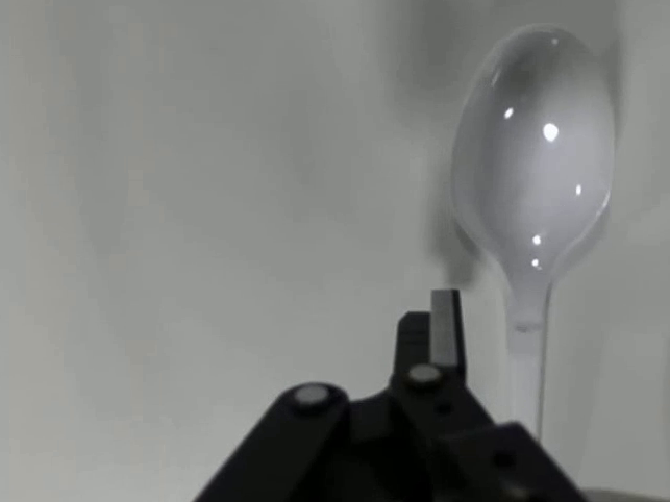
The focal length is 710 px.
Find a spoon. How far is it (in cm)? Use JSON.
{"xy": [532, 174], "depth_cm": 15.7}
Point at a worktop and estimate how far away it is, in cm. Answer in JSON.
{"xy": [89, 291], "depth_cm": 17.1}
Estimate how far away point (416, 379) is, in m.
0.119
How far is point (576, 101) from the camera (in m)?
0.156
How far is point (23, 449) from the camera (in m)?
0.181
